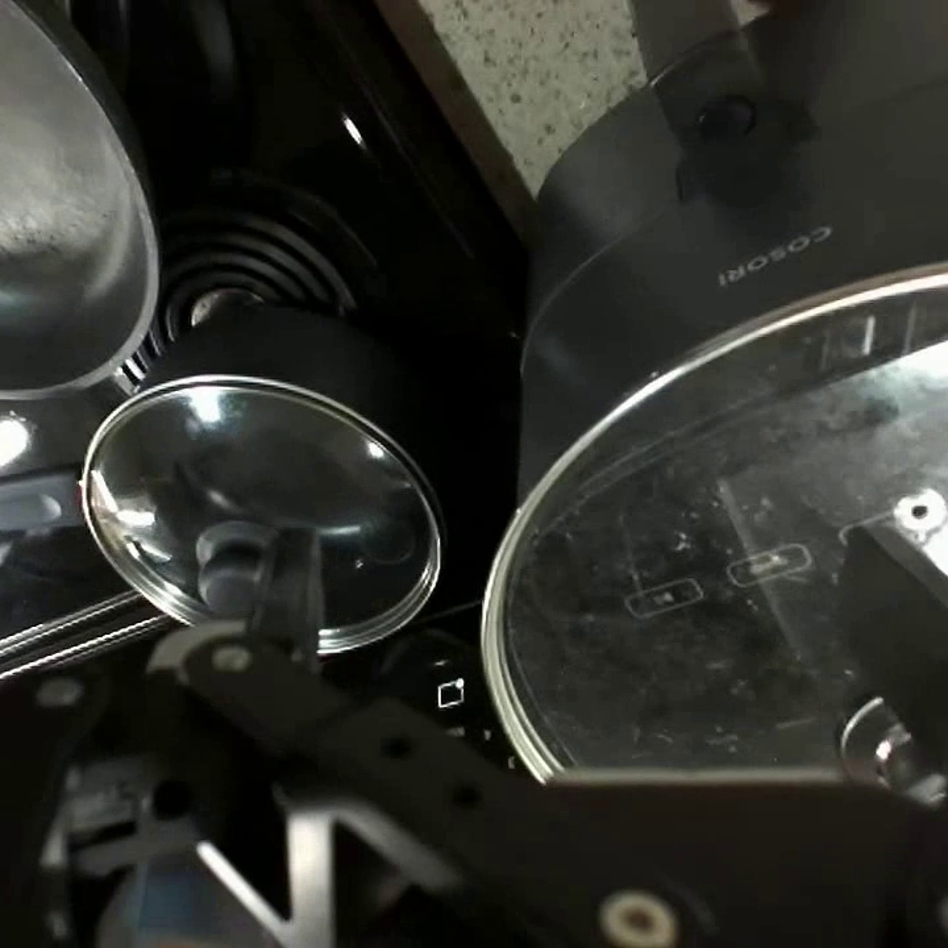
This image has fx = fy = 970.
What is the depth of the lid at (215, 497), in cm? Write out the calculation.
Actual size: about 18.0 cm
Edges: (87, 470), (440, 546)
Size in pixels = sqrt((440 - 87)^2 + (546 - 470)^2) = 361 px
Distance = focal length * actual size / size in pixels = 970 * 18.0 / 361 = 48.4 cm
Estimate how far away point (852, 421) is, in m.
0.26
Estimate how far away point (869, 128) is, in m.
0.31
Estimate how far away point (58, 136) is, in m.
0.47
